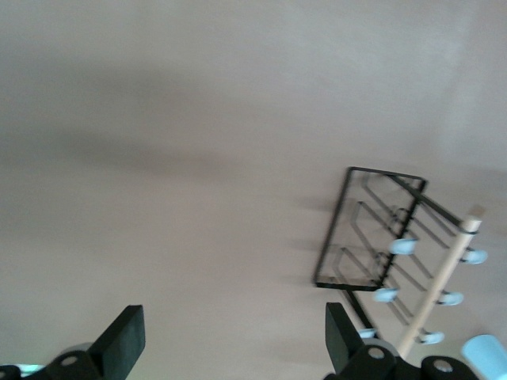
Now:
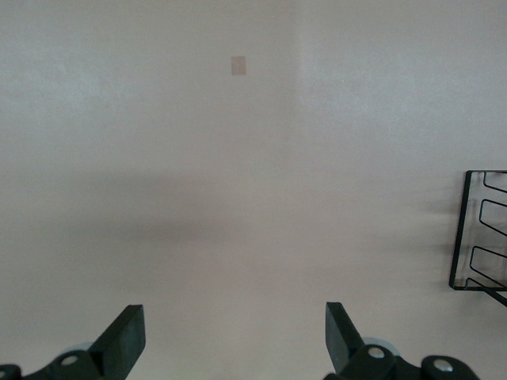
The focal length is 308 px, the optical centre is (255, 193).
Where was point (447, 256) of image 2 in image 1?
[315, 253]
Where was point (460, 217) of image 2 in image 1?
[334, 215]
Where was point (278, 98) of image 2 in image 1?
[121, 37]
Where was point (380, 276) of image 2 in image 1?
[241, 267]
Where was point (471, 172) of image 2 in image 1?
[353, 170]
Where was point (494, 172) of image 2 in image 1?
[377, 173]
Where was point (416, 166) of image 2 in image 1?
[293, 154]
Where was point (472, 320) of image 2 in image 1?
hidden
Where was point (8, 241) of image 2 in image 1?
out of view
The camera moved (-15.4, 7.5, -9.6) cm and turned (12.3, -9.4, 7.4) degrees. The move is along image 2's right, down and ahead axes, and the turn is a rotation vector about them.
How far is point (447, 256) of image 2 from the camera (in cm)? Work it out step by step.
Match in image 1: (315, 253)
Lens distortion: small
Without the rotation = (315, 253) rotated by (-12.3, 9.4, -7.4) degrees = (389, 318)
Parallax in y = 318 − 256 = 62 px
Pixels from centre = 318 − 193 = 125 px
Depth = (focal length × move down − pixels from centre × move ahead) ÷ parallax = (308 × 7.5 − 125 × (-9.6)) ÷ 62 = (2310 − (-1200)) ÷ 62 = 3510 ÷ 62 = 56.6 cm
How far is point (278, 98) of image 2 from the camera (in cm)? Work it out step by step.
Match in image 1: (121, 37)
Lens distortion: small
Without the rotation = (121, 37) rotated by (-12.3, 9.4, -7.4) degrees = (172, 132)
Parallax in x = 172 − 278 = -106 px
Pixels from centre = 172 − 255 = -83 px
Depth = (focal length × move right − pixels from centre × move ahead) ÷ parallax = (308 × (-15.4) − (-83) × (-9.6)) ÷ (-106) = (-4743.2 − 796.8) ÷ (-106) = -5540 ÷ (-106) = 52.3 cm
